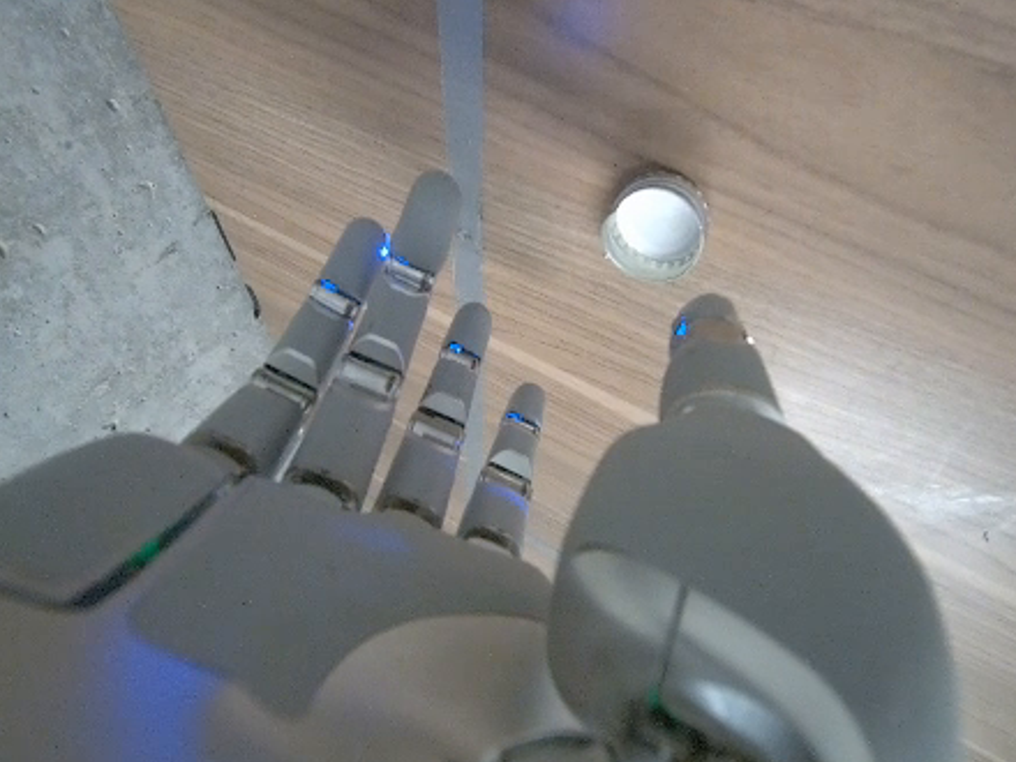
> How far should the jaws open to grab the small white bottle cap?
roughly 36 mm
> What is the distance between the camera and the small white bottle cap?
That's 198 mm.
